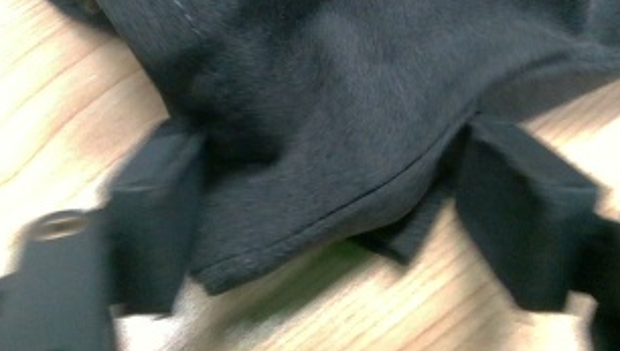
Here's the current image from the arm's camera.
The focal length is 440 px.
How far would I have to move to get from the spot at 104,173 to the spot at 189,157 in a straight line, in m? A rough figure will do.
0.05
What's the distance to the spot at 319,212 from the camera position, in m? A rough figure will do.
0.08
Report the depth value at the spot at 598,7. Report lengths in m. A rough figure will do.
0.11
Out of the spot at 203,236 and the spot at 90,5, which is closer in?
spot at 203,236
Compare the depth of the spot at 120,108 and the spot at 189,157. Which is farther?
spot at 120,108
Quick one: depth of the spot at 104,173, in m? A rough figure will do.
0.11
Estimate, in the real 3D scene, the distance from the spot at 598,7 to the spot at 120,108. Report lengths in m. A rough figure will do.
0.13
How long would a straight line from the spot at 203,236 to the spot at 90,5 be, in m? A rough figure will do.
0.08
